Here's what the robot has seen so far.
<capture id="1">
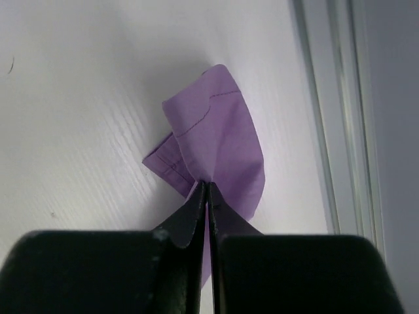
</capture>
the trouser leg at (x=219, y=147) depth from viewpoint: 19.9 centimeters
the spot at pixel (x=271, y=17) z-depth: 20.6 centimeters
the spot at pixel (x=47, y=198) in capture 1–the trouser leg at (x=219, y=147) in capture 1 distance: 15.2 centimeters
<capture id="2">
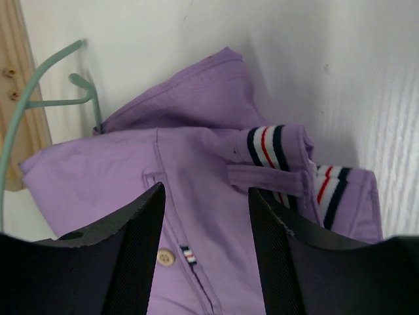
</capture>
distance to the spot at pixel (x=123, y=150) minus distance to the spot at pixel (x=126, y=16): -4.0 centimeters
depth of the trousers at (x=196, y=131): 16.4 centimeters
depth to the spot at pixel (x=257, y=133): 13.8 centimeters
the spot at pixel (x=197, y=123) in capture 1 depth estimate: 17.5 centimeters
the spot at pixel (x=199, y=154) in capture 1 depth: 17.0 centimeters
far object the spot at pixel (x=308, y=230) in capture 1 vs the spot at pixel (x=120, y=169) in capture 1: the spot at pixel (x=308, y=230) in capture 1
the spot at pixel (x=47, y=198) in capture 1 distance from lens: 21.5 centimeters
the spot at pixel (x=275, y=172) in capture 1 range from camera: 24.8 centimeters
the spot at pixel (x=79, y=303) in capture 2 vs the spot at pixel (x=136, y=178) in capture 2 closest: the spot at pixel (x=79, y=303) in capture 2
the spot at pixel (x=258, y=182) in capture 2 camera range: 14.6 centimeters
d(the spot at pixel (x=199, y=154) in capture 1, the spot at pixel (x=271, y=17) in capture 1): 13.0 centimeters
